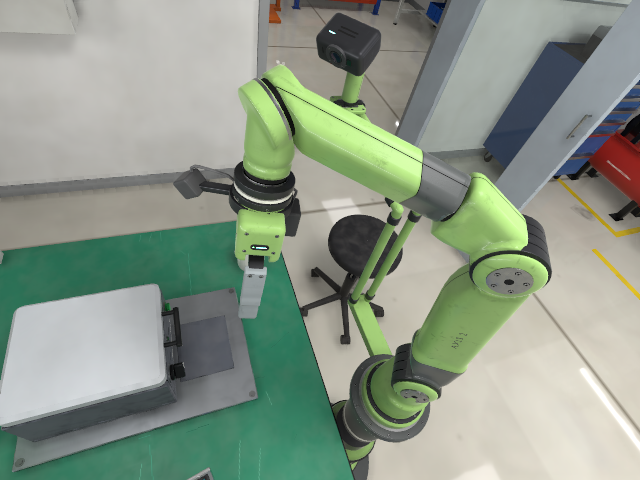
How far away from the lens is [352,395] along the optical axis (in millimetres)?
697

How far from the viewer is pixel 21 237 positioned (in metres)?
1.82

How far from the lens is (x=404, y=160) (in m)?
0.29

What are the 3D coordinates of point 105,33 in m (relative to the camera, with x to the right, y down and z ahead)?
(-0.951, -0.916, 1.527)

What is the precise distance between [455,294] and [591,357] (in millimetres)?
2186

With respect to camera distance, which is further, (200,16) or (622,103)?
(622,103)

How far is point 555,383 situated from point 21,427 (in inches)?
86.43

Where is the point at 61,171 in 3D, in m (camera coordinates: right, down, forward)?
(-1.471, -0.390, 1.960)

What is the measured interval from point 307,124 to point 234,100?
1879 millimetres

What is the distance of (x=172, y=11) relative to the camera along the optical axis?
1.54m

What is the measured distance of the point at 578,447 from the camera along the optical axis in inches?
64.49

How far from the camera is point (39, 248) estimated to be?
3.061 feet

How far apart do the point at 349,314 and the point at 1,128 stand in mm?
1977

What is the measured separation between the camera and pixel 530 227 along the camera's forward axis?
13.11 inches

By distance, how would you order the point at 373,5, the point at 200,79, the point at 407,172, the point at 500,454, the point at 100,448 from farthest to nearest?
the point at 373,5
the point at 200,79
the point at 500,454
the point at 100,448
the point at 407,172

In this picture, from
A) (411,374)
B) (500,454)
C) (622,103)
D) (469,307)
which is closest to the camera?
(469,307)

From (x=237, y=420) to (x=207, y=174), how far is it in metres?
1.84

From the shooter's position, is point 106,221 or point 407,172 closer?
point 407,172

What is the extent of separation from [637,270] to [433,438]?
2.13 m

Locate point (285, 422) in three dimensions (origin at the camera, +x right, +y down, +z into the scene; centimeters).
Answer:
(-7.7, 40.9, 77.2)

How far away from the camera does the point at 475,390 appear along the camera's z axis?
5.665ft

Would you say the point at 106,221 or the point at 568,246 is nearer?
the point at 106,221

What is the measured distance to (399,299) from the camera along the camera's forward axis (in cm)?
198.9
